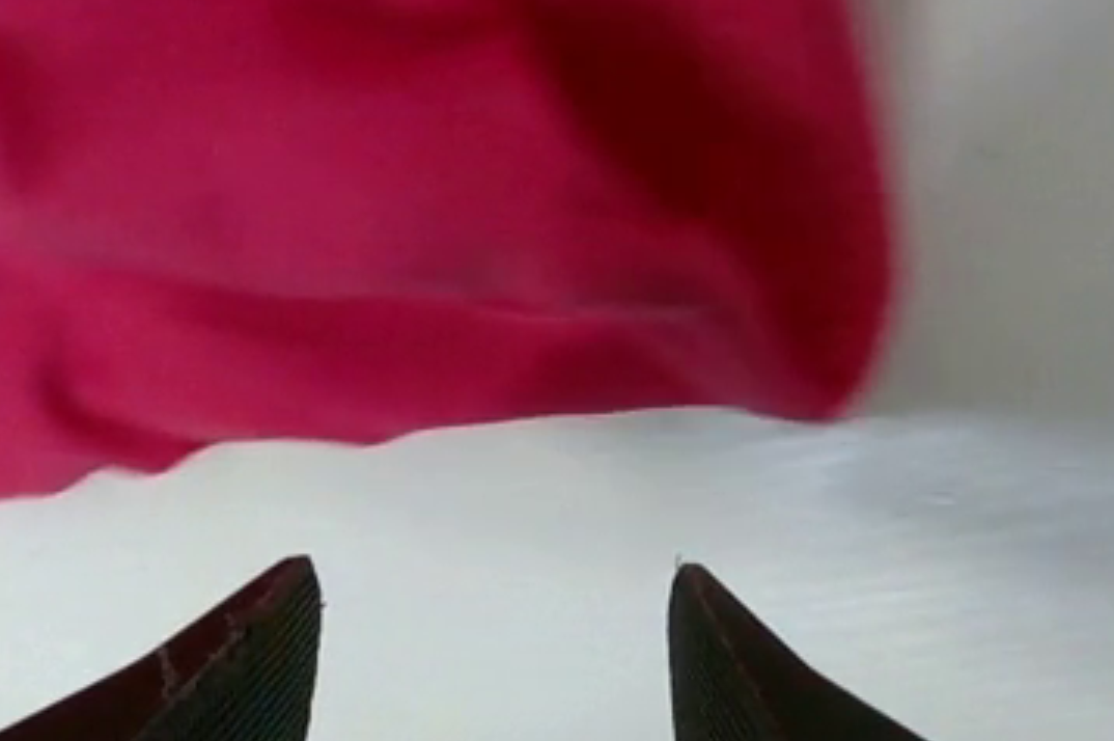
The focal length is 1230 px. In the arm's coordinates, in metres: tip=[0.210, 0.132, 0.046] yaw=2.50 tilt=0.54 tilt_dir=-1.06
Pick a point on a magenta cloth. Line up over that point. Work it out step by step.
Magenta cloth: at (45, 91)
Spot straight below the gripper: (607, 446)
Offset right in the picture: about -0.084 m
Offset up in the picture: about 0.039 m
Picture right, in the arm's axes = (cos(yaw), sin(yaw)) = (cos(2.50), sin(2.50)) = (-0.801, 0.598)
Picture up, in the arm's axes = (-sin(yaw), cos(yaw)) = (-0.598, -0.801)
Move = offset right * picture right + offset up * picture up = -0.084 * (-0.801, 0.598) + 0.039 * (-0.598, -0.801) = (0.044, -0.081) m
New position = tip + move = (0.210, 0.132) + (0.044, -0.081) = (0.254, 0.051) m
Length of the move = sqrt(0.044^2 + (-0.081)^2) = 0.092 m
Lined up before moving (within 0.02 m)? 0.092 >= 0.02, so no
